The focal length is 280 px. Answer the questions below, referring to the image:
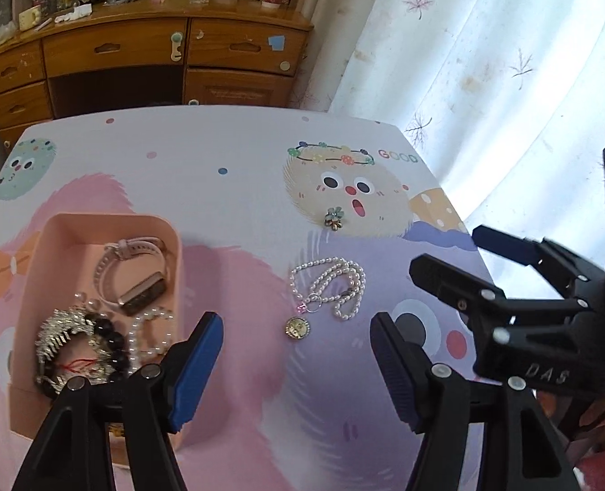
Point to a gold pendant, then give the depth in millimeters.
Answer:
(297, 329), 220 millimeters

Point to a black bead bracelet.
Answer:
(110, 340)

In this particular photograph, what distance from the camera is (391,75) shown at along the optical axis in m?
0.447

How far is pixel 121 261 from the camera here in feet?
0.665

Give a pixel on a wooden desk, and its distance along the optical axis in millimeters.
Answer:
(147, 56), 571 millimeters

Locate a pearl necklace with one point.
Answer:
(331, 287)

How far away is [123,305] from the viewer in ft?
0.547

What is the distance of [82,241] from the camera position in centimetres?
19.2

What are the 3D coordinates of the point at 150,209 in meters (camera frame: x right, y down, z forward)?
(-0.150, -0.035, 0.243)

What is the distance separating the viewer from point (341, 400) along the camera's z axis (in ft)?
0.652

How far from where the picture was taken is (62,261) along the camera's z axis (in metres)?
0.173

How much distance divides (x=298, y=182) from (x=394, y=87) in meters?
0.337

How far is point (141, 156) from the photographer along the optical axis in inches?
10.80

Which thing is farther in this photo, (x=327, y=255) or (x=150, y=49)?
(x=150, y=49)

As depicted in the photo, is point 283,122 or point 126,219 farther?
point 283,122

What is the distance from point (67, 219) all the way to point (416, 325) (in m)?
0.340

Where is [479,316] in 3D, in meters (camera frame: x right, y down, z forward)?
(0.072, 0.029, 0.094)

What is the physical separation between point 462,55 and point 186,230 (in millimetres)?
454

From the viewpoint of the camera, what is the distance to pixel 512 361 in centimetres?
7.4

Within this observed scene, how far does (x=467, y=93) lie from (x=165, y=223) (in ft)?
1.390

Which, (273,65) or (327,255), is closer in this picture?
(327,255)

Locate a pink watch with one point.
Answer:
(133,267)

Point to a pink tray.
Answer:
(57, 231)
